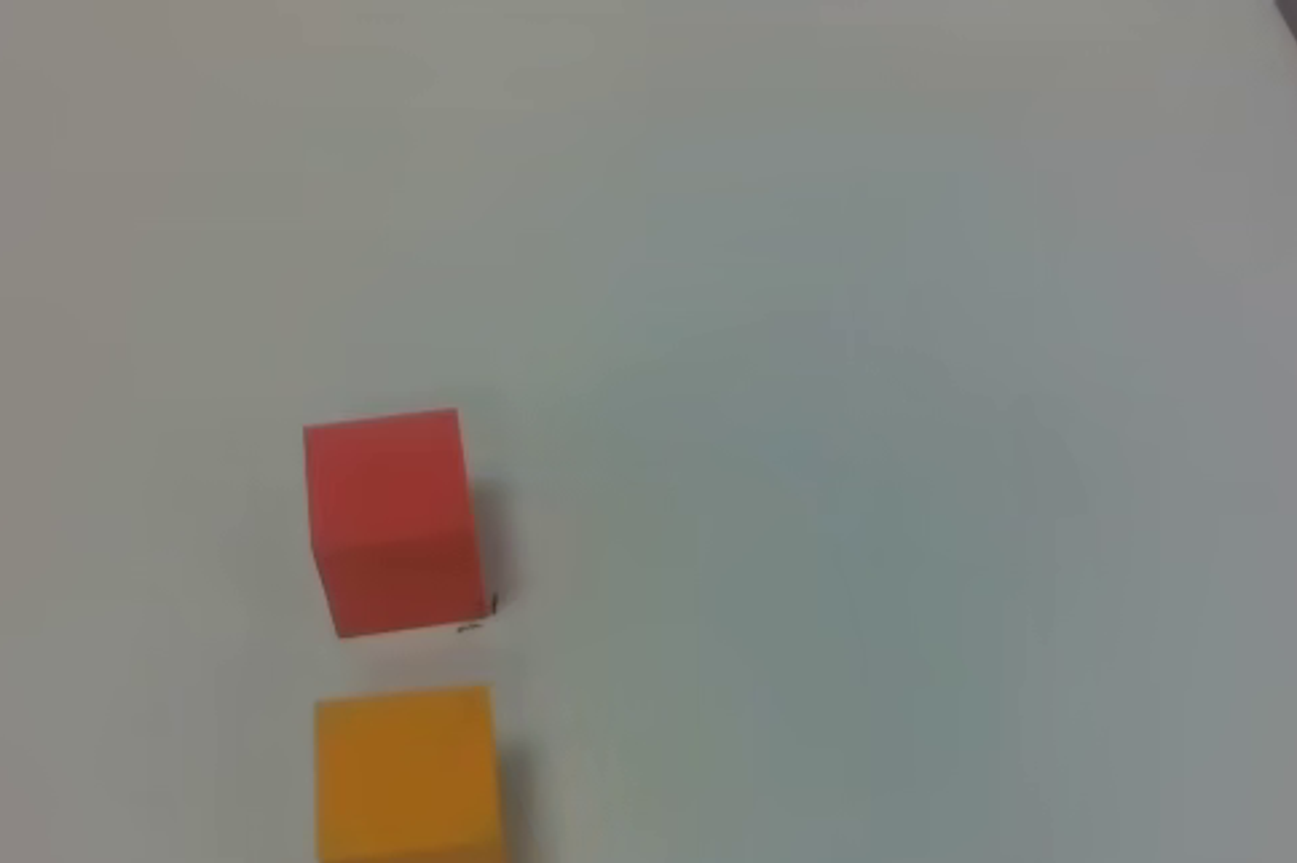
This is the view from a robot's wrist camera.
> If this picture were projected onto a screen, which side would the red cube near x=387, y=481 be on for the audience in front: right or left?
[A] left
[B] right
A
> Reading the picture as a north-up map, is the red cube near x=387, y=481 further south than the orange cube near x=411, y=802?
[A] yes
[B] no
B
